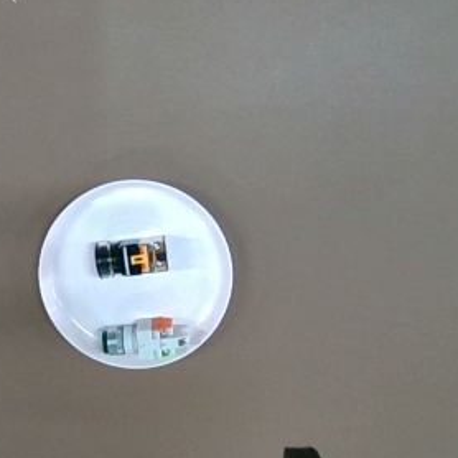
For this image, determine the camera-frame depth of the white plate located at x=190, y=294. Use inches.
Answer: 24.3 in
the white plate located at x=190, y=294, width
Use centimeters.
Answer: 18.4 cm
